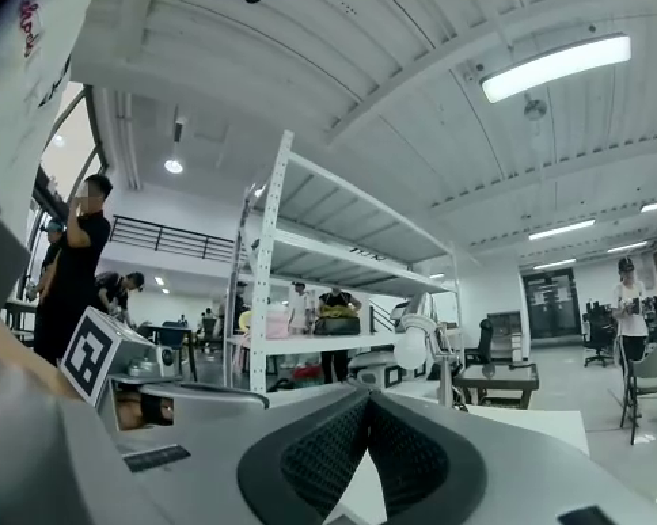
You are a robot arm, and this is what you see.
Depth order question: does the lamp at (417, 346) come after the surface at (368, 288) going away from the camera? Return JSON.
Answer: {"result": false}
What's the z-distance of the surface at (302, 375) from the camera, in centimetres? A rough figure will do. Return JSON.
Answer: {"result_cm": 164}
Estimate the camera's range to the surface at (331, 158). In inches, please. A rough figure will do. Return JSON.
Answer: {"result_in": 88}
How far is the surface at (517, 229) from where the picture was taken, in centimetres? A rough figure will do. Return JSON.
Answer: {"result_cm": 304}
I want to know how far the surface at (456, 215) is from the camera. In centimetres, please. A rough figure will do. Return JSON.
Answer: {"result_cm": 299}
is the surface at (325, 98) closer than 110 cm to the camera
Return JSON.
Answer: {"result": false}
